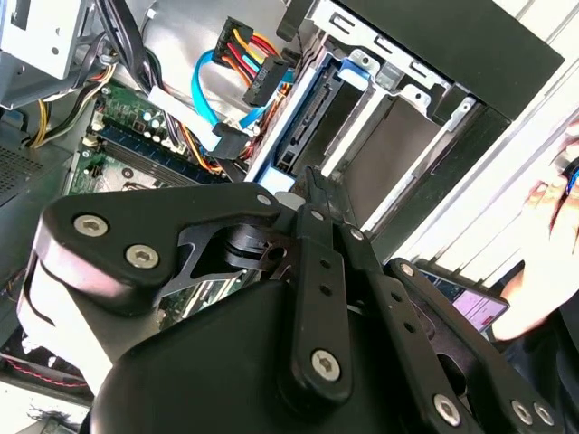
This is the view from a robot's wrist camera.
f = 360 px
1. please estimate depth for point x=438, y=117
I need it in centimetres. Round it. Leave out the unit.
19
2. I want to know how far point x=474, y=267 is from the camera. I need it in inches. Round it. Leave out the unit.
18
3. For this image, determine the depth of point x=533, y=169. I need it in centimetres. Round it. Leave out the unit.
39
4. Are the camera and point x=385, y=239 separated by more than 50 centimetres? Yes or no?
No.
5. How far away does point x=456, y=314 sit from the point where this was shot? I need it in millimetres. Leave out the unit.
107
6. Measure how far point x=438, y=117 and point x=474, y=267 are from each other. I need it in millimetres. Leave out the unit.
338
